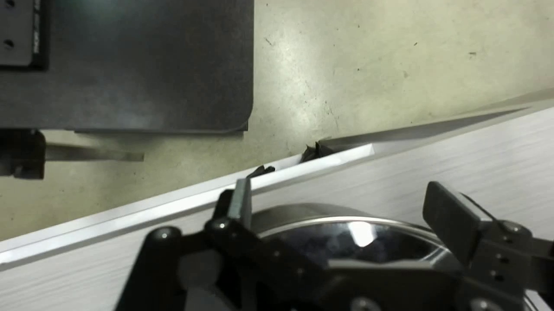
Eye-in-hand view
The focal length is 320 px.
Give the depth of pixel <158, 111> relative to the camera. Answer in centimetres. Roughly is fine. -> 22 centimetres
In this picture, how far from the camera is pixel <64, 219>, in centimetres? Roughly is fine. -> 124 centimetres
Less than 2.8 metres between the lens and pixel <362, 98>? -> Yes
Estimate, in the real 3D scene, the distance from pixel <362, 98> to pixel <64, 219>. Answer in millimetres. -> 1307 millimetres
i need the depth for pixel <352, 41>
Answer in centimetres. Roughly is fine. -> 138 centimetres
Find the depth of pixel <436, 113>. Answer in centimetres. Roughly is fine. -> 141 centimetres
